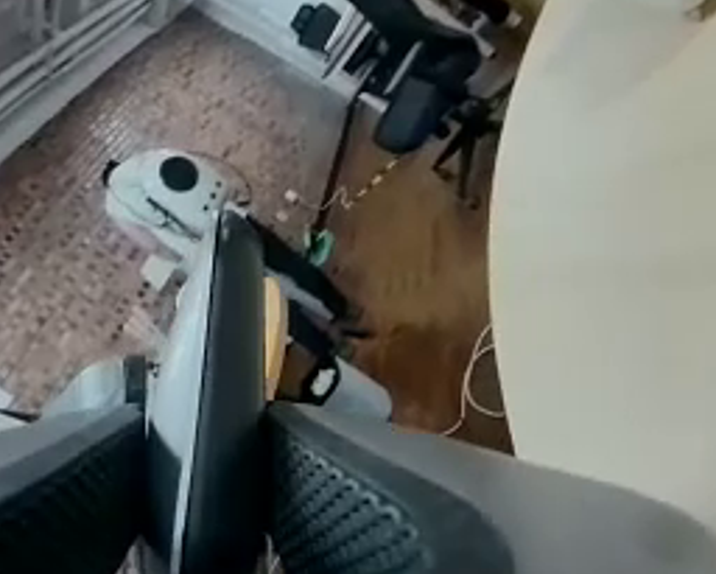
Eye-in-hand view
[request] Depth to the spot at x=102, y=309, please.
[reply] Approximately 2203 mm.
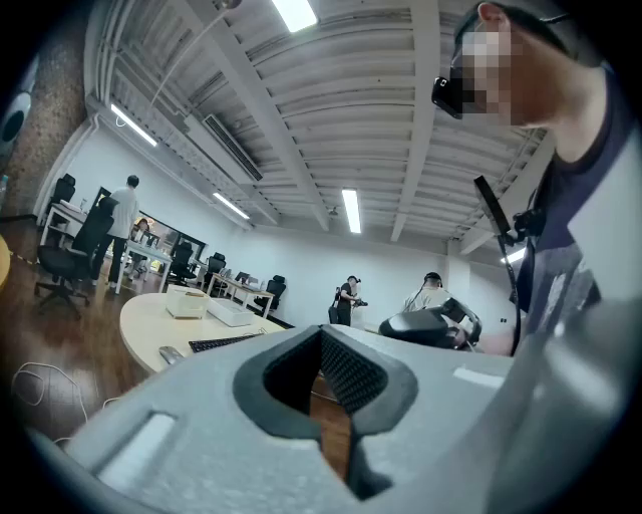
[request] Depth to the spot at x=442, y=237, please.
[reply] Approximately 3064 mm.
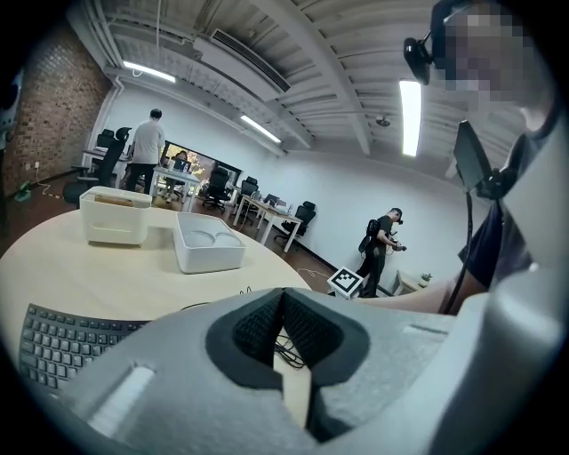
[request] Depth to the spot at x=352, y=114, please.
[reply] Approximately 1600 mm.
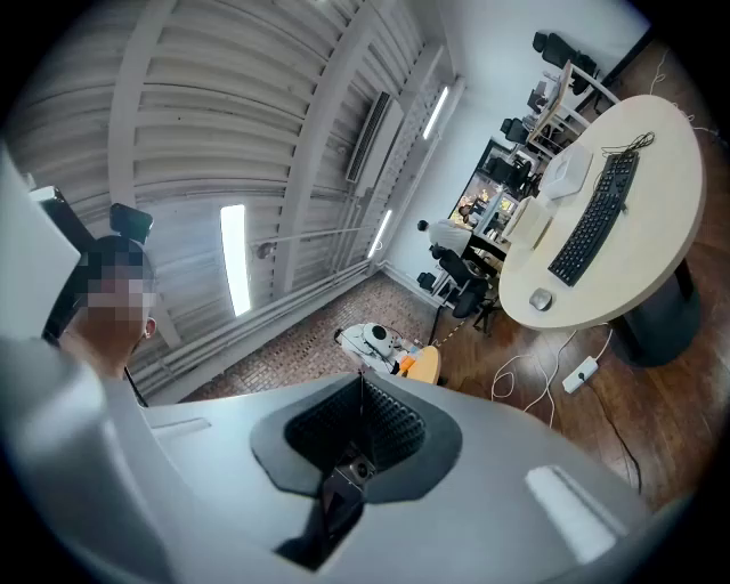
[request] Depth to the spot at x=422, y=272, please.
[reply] Approximately 5075 mm.
